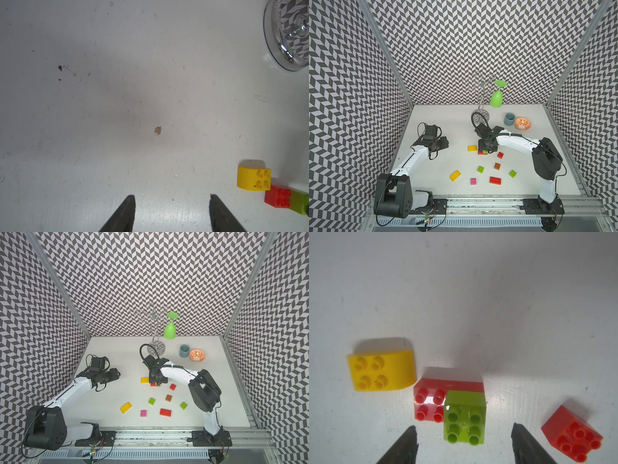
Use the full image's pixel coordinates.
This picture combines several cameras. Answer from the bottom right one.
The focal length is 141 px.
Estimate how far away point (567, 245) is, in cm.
10.8
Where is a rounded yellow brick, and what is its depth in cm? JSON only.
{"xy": [381, 370], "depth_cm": 12.5}
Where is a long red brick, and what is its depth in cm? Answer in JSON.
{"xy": [430, 402], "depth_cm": 12.7}
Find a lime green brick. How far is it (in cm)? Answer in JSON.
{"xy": [465, 417], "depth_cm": 10.8}
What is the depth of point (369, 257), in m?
0.122
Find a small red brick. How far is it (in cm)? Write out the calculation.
Location: (571, 438)
Edge pixels: (559, 450), (584, 421)
Apparent span = sqrt((584 - 559)^2 + (450 - 421)^2) = 38 px
Real span: about 3.4 cm
Distance from the camera = focal length * real span / apparent span = 141 * 3.4 / 38 = 12.6 cm
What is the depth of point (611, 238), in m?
0.104
